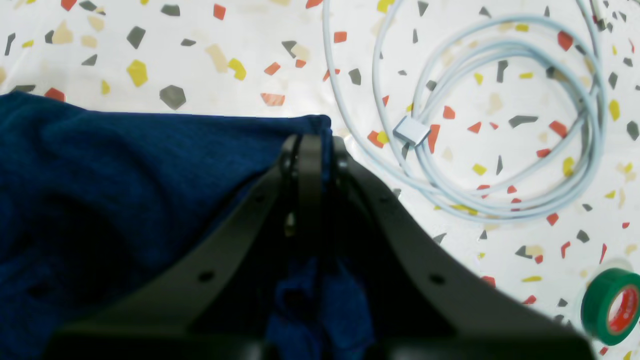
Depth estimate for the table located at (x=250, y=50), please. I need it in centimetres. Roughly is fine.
16 centimetres
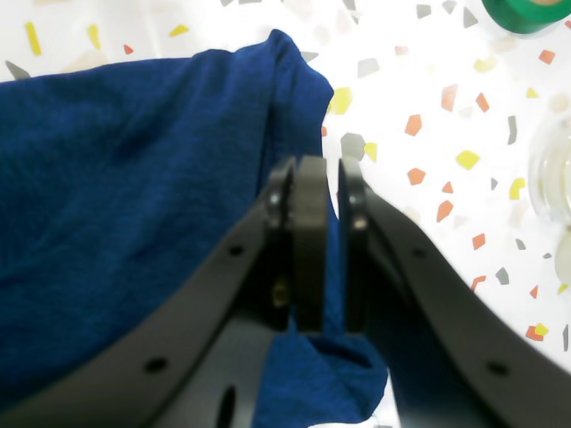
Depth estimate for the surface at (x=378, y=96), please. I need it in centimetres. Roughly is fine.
20 centimetres
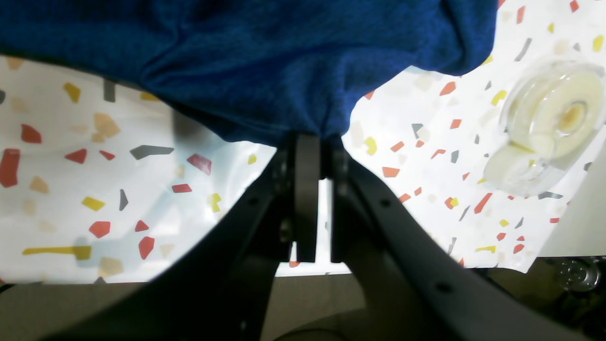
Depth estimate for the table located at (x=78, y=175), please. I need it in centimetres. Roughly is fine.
15 centimetres
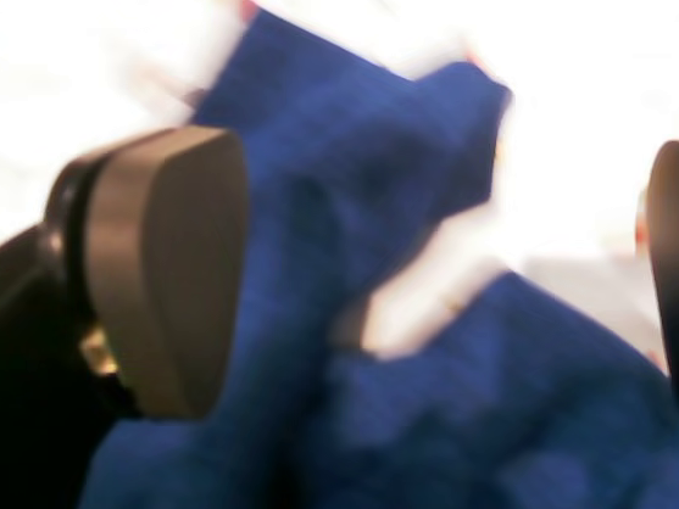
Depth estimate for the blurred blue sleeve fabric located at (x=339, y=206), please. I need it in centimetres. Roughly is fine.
13 centimetres
